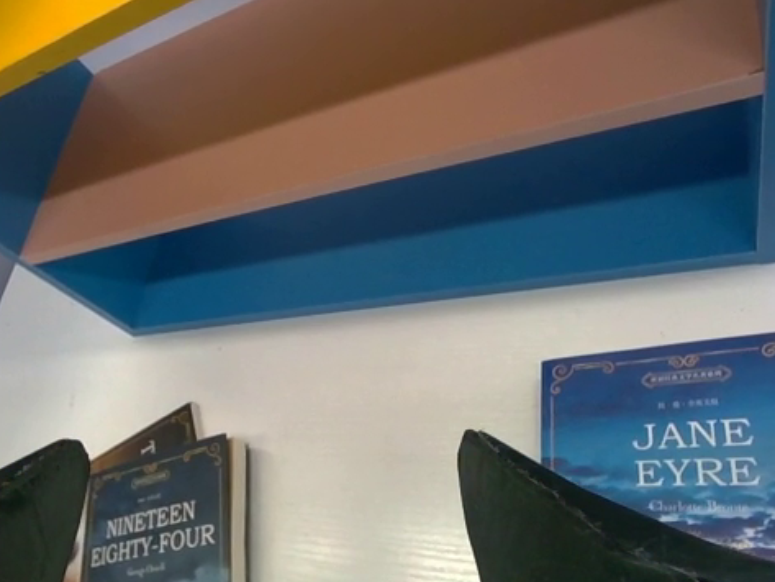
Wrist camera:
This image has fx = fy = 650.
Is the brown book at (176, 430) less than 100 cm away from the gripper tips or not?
yes
